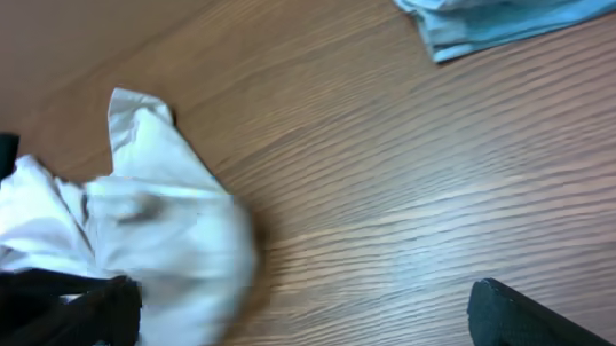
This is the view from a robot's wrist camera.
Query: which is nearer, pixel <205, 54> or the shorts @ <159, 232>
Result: the shorts @ <159, 232>
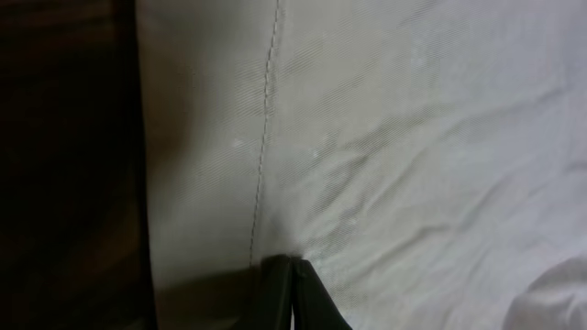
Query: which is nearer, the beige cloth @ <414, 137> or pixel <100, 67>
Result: pixel <100, 67>
